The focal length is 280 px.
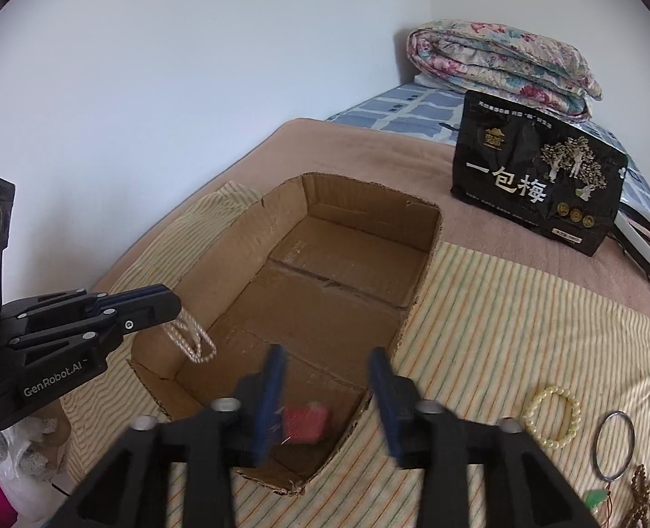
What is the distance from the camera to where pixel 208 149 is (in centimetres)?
45.2

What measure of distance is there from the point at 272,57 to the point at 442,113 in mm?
458

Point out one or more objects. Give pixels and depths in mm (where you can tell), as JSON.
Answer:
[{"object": "cream bead bracelet", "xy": [552, 416]}, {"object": "black bag", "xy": [536, 185], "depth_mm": 264}, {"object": "pearl necklace", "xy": [191, 343]}, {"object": "green pendant", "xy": [598, 496]}, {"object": "striped cloth", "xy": [504, 327], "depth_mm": 214}, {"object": "metal bangle", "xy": [614, 446]}]

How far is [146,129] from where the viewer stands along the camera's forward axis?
0.338 metres

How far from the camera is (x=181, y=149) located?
40.7cm

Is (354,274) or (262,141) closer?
(354,274)

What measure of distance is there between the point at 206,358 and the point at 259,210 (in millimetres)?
153

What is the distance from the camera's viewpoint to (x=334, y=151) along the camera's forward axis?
476mm

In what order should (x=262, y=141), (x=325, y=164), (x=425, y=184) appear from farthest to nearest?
1. (x=262, y=141)
2. (x=325, y=164)
3. (x=425, y=184)

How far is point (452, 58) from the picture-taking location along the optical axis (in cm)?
73.5

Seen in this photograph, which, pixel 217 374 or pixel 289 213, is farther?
pixel 289 213

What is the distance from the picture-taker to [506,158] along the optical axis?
276 millimetres

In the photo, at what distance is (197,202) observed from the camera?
0.408 metres

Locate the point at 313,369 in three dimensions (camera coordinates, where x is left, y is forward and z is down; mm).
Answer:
(9, 212, 83)

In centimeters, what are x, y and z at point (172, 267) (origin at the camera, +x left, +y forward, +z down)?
(19.2, 31.9, 0.3)

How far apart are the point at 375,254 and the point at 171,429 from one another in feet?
0.816

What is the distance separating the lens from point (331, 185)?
11.71 inches

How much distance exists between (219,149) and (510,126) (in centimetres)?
47.2
